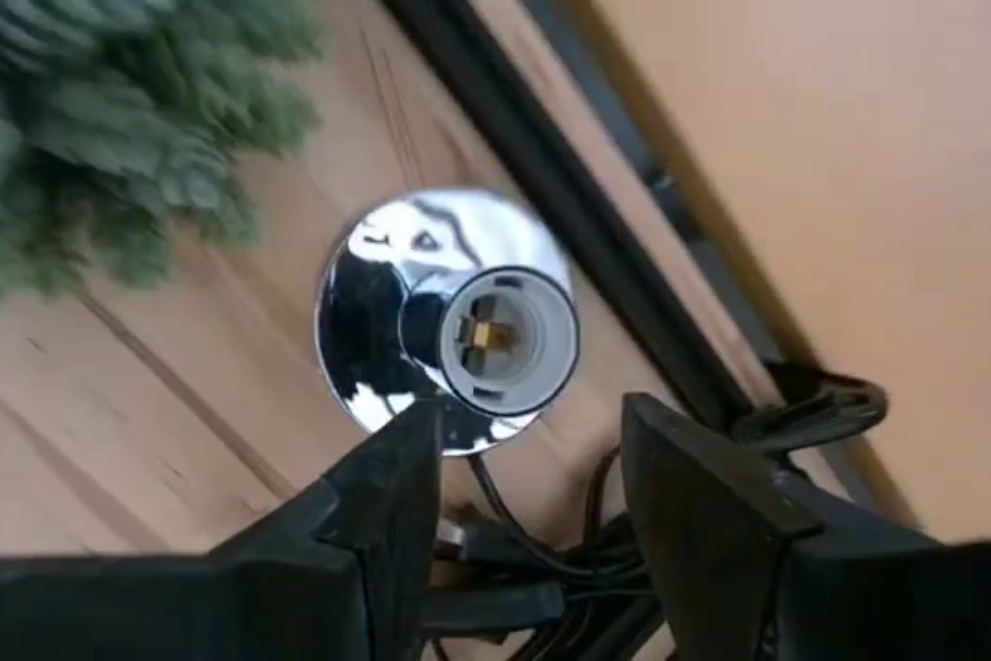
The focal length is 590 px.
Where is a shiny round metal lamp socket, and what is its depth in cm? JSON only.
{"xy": [439, 246], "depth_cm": 22.3}
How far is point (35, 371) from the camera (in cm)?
19.4
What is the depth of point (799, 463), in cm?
28.3
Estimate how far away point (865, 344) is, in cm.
30.0
